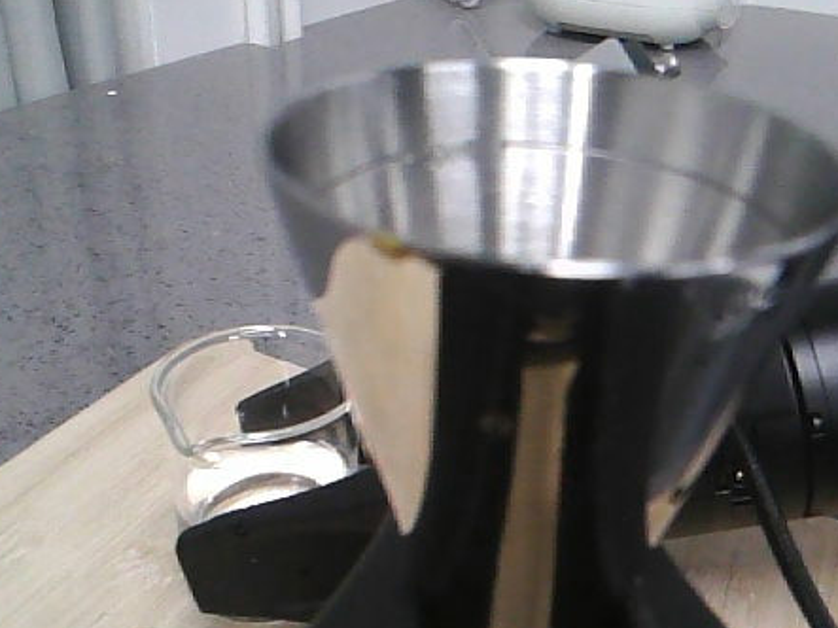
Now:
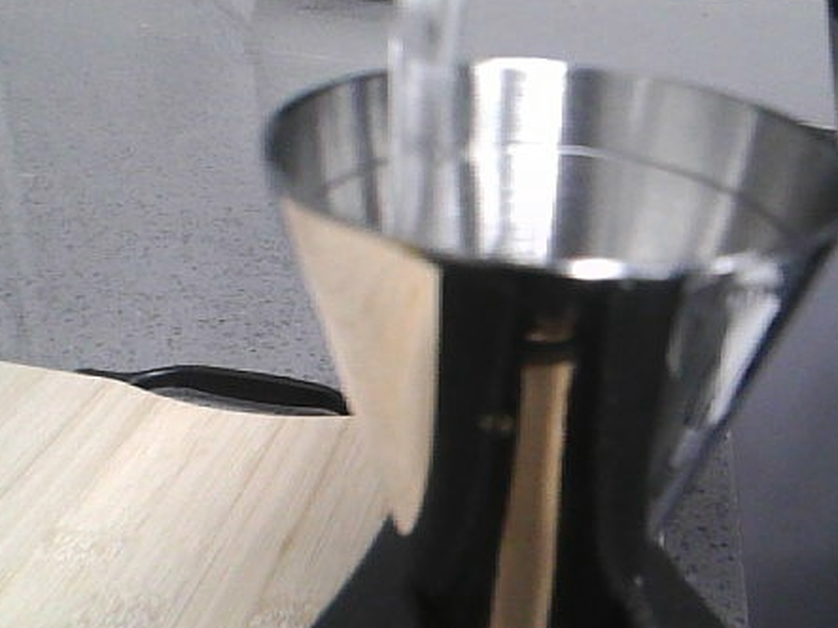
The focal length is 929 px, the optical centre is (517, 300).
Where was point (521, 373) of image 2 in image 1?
moved
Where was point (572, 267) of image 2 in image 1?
moved
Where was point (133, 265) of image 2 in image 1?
hidden
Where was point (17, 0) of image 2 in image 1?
[325, 44]
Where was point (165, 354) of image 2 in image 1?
hidden
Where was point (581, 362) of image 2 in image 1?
moved
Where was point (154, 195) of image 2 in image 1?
hidden
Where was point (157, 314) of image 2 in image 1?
hidden
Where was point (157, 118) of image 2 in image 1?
hidden
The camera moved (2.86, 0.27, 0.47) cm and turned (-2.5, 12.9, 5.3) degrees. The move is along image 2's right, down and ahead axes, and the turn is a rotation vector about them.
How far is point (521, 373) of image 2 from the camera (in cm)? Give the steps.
Match in image 1: it moved, so can't triangulate
Depth: about 7.3 cm
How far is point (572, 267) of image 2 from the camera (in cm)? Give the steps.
Match in image 1: it moved, so can't triangulate
Depth: about 6.8 cm
